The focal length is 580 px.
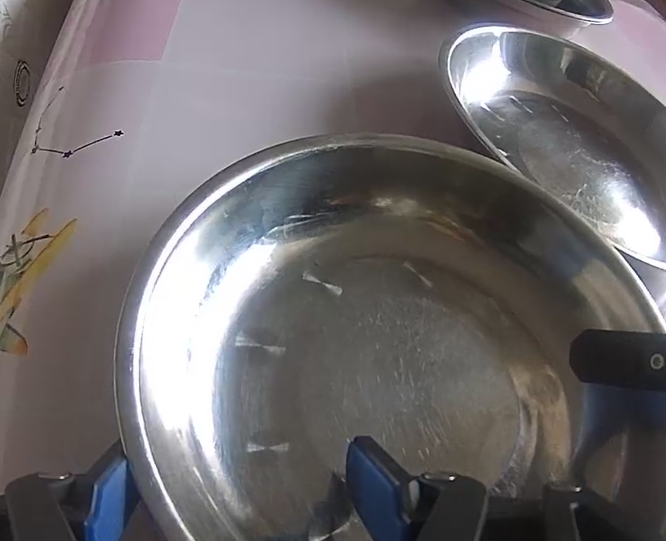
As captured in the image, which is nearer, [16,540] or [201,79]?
[16,540]

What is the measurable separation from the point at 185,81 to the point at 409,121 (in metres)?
0.12

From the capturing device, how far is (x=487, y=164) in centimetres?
21.4

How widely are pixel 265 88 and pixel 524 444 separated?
21.8 cm

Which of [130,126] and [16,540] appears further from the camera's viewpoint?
[130,126]

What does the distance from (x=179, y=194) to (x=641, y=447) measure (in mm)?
206

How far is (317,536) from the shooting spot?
0.496ft

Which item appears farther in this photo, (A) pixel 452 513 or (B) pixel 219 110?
(B) pixel 219 110

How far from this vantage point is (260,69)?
30.9cm

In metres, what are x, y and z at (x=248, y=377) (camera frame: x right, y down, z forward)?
(-0.026, 0.033, 0.176)

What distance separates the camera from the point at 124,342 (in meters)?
0.14

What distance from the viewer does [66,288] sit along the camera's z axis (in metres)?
0.20

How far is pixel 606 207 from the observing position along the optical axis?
0.995 feet

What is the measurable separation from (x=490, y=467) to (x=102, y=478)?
12.4cm

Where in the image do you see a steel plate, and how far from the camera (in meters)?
[395, 358], 0.193 meters

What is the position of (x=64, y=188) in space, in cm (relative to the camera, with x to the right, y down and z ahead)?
(-11.6, -3.7, 23.1)

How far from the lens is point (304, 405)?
17.6cm

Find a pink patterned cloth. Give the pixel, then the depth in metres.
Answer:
(180,42), 0.311 metres

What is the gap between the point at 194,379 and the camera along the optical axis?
0.542 feet
